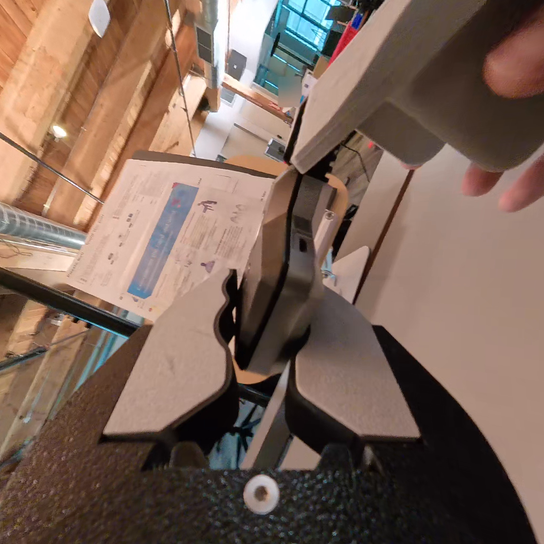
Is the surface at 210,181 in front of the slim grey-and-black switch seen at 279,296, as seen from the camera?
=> no
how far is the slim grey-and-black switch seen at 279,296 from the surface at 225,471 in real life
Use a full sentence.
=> Taking depth into account, the surface at 225,471 and the slim grey-and-black switch seen at 279,296 are 1.7 inches apart.
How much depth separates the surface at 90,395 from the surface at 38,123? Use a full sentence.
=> Relative to the surface at 90,395, the surface at 38,123 is further back by 107.3 inches.
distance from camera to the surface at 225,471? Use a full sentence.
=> In camera coordinates, the surface at 225,471 has a depth of 1.9 inches.
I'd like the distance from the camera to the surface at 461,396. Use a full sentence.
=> The distance between the lens and the surface at 461,396 is 8.5 inches.
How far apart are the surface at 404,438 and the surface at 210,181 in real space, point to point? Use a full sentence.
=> In the real scene, the surface at 404,438 and the surface at 210,181 are separated by 20.0 inches, point to point.
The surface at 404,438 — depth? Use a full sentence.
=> From where the picture was taken, the surface at 404,438 is about 2.3 inches away.
